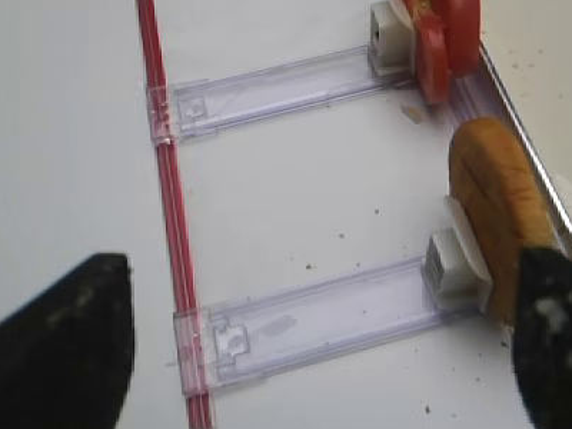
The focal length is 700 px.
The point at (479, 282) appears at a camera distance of 30 centimeters.
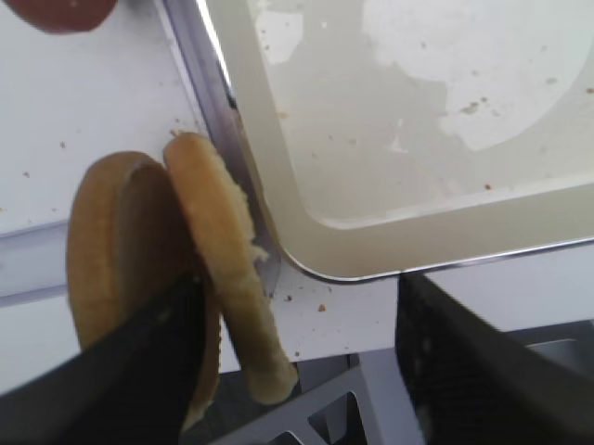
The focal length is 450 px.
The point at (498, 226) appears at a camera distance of 17 centimeters.
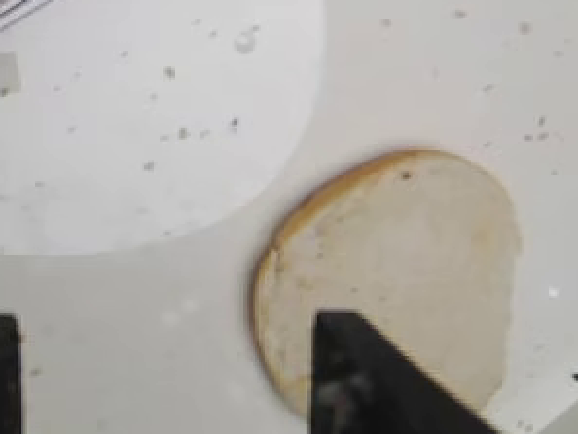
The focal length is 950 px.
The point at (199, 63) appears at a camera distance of 25 centimeters.
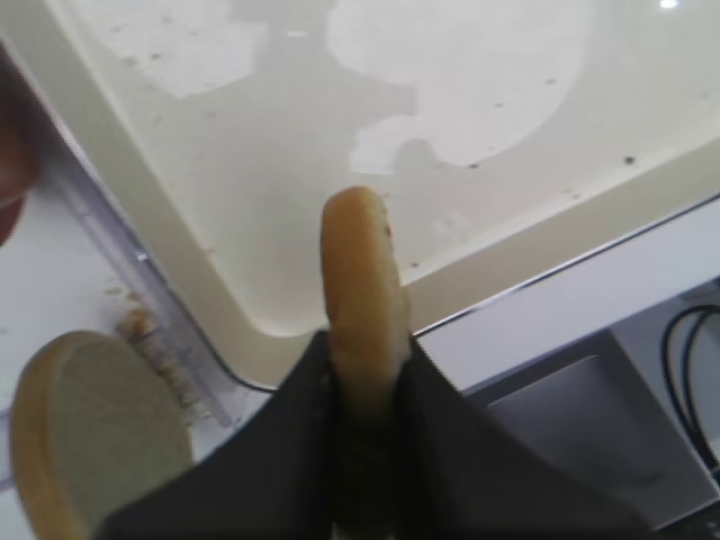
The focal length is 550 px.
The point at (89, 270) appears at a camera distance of 22 centimeters.
